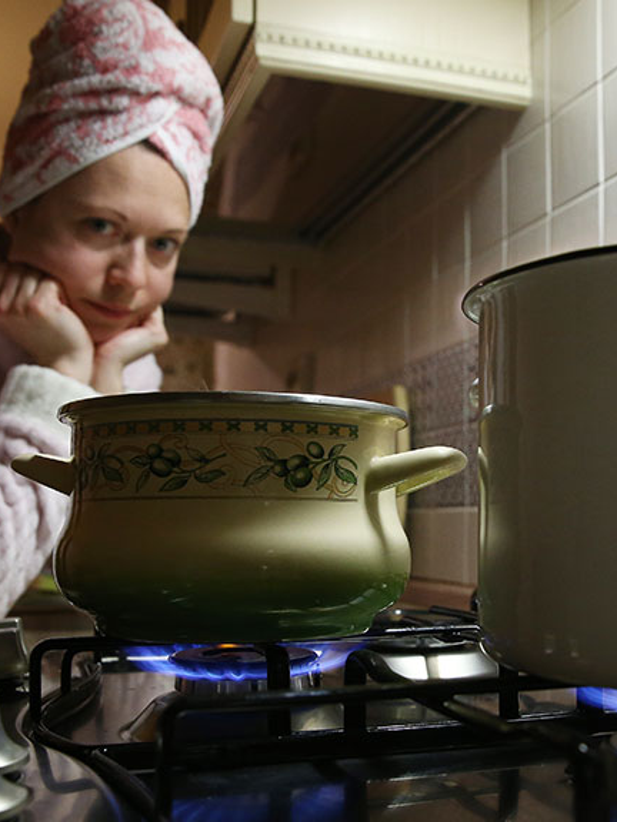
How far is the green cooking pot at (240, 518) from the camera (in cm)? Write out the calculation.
Endpoints: (12, 461), (469, 461)
Actual size: about 20.5 cm
Size in pixels = 469 - 12 = 457 px
Focal length: about 980 px
Distance = focal length * actual size / size in pixels = 980 * 20.5 / 457 = 44.0 cm
